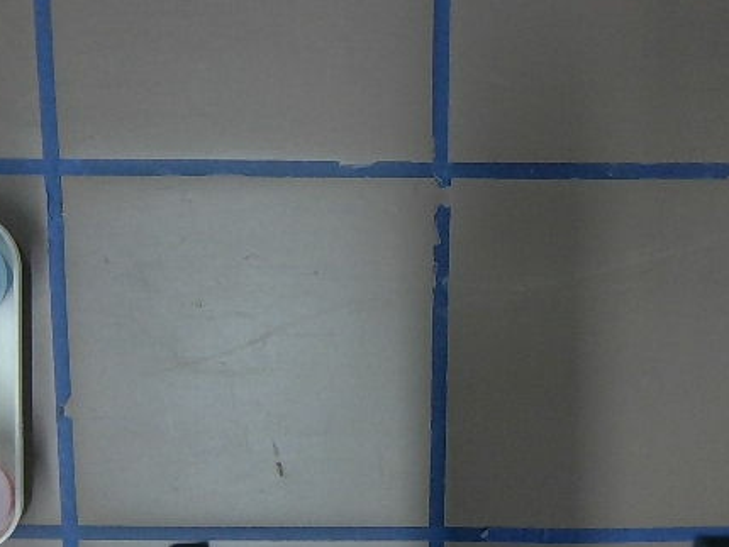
What's the 3D distance the spot at (x=197, y=312) to the spot at (x=494, y=349), in millimetres? Format: JSON -> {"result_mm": 190}
Depth estimate for the spot at (x=261, y=154), please. I need it in millimetres. Format: JSON -> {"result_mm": 487}
Say the depth of the spot at (x=39, y=205). I need it in millimetres. Format: JSON -> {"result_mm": 494}
Estimate the distance that separates the spot at (x=75, y=485) and the spot at (x=39, y=205). I need it in millimetres. Format: JSON -> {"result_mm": 183}
How far is the spot at (x=197, y=312) from where the picture was taken, in millimetres? Format: JSON -> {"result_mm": 502}
Estimate the camera's range to the spot at (x=75, y=485). I need it in millimetres. Format: JSON -> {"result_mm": 520}
